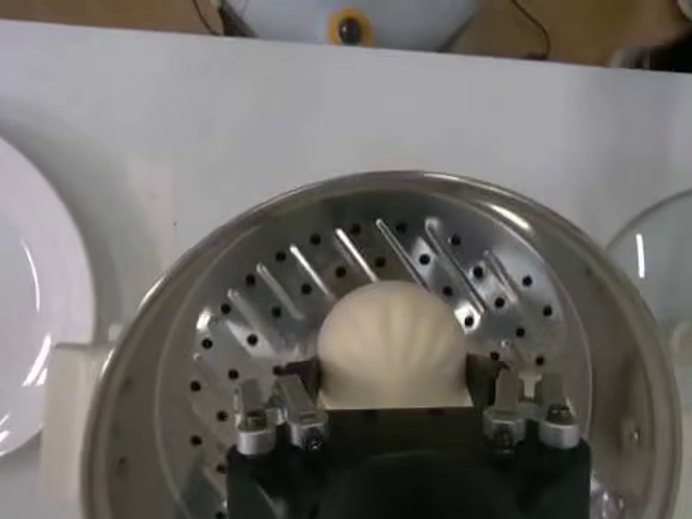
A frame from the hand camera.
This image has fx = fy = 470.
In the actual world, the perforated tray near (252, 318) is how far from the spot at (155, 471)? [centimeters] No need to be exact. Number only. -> 11
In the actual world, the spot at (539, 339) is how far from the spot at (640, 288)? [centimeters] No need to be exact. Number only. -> 23
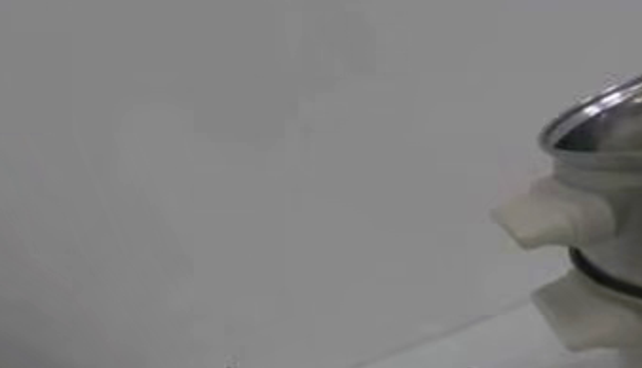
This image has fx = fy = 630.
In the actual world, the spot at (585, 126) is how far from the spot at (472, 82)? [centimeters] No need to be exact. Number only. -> 24
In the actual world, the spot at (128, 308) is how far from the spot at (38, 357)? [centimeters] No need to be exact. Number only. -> 11
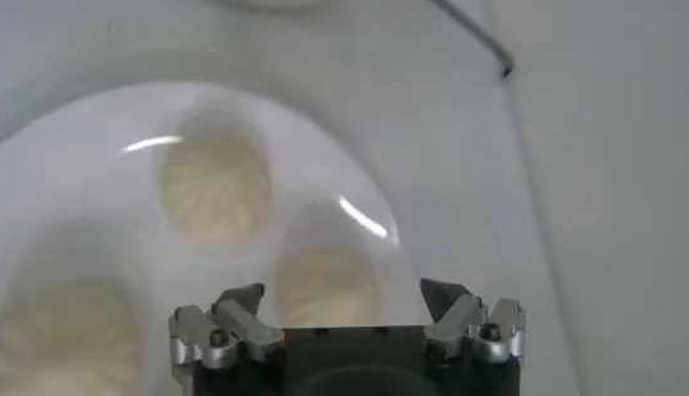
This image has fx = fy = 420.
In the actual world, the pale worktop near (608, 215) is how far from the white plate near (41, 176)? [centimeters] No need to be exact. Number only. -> 49
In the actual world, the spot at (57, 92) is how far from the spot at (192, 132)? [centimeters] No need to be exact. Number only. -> 9
